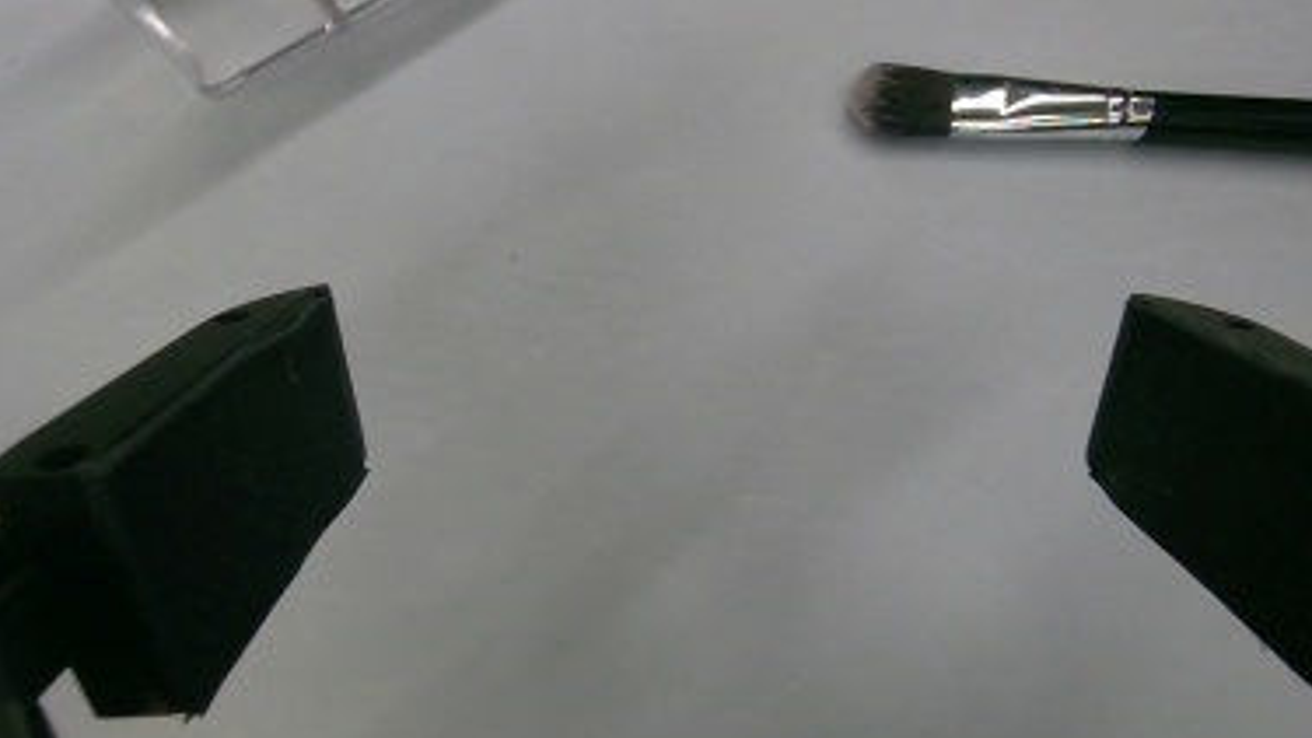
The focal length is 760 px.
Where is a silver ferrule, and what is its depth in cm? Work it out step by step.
Location: (1005, 106)
Opposite edges: (953, 103), (1152, 114)
Span in the image = √((1152 − 953)² + (114 − 103)²) = 199 px
Actual span ≈ 4.8 cm
Depth = focal length × actual span / span in the image = 760 × 4.8 / 199 = 18.3 cm
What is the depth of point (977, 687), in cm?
15.1
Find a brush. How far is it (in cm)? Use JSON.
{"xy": [911, 99], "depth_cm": 19.1}
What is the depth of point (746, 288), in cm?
18.2
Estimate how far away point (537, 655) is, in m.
0.157
